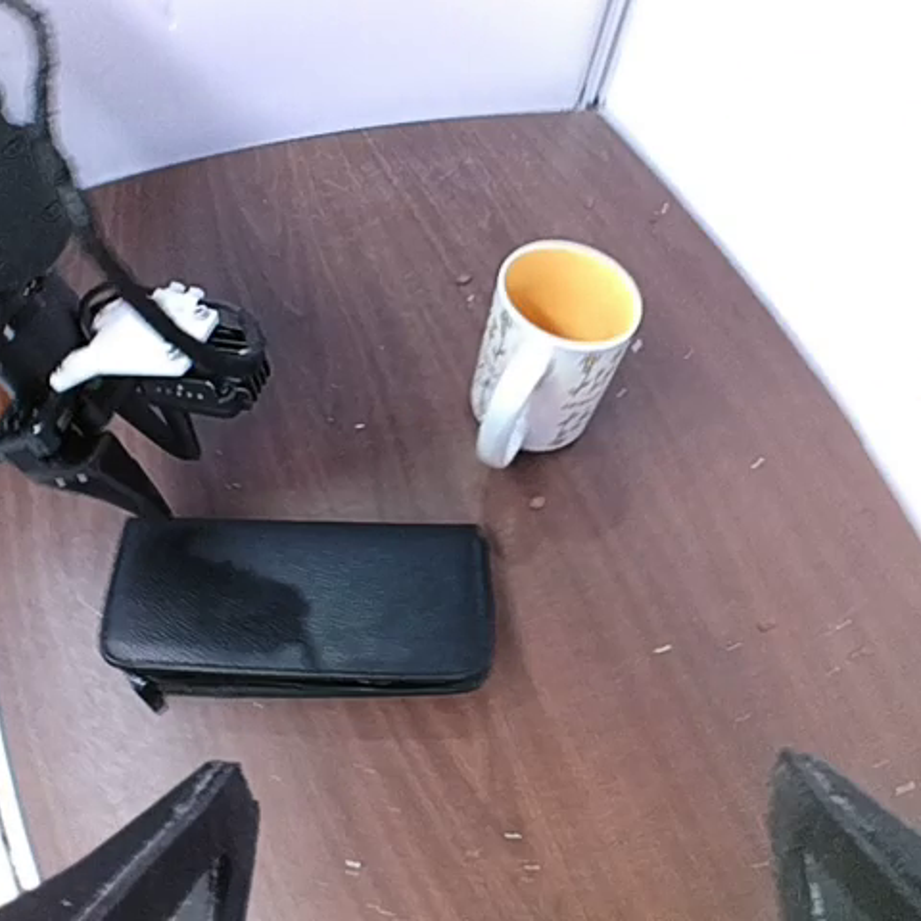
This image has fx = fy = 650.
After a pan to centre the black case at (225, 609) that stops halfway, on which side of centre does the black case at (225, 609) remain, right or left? Left
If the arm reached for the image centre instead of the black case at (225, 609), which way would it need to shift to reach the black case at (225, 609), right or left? Left
